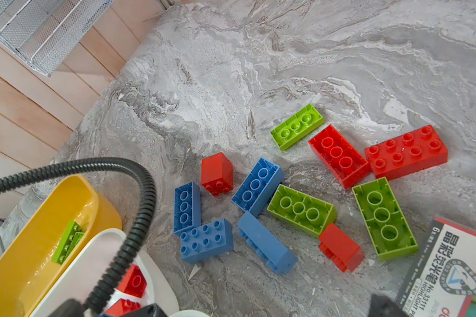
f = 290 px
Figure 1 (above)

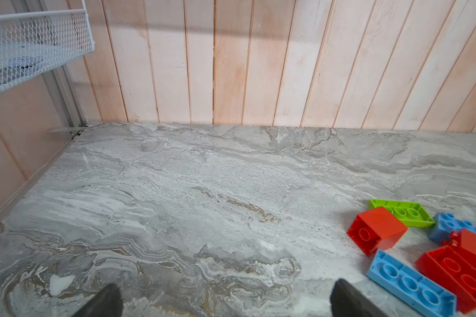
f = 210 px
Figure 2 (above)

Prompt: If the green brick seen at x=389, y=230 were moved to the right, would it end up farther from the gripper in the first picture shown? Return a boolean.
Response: true

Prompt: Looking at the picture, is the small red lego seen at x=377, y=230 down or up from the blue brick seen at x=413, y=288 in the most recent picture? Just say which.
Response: up

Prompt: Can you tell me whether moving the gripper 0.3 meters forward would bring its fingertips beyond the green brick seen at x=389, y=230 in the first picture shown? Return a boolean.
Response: true

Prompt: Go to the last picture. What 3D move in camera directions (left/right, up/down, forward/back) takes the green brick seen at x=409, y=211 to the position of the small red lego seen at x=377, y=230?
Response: 0.078 meters left; 0.009 meters down; 0.052 meters back

